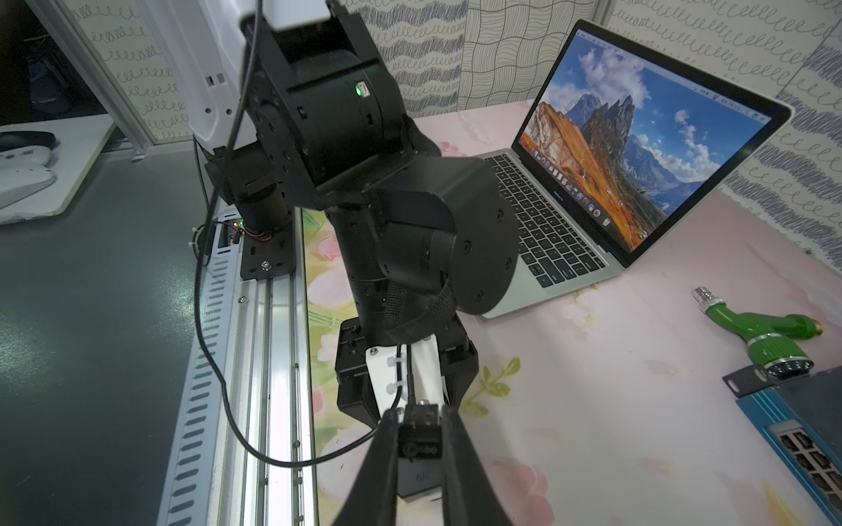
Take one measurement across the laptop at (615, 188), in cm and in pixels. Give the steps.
Actual span ≈ 29.3 cm
Edges: (534, 100), (660, 237)
Apparent span = √((660 - 534)² + (237 - 100)²) = 186 px
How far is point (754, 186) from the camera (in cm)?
49.9
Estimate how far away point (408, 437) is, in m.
0.089
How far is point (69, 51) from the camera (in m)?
0.479
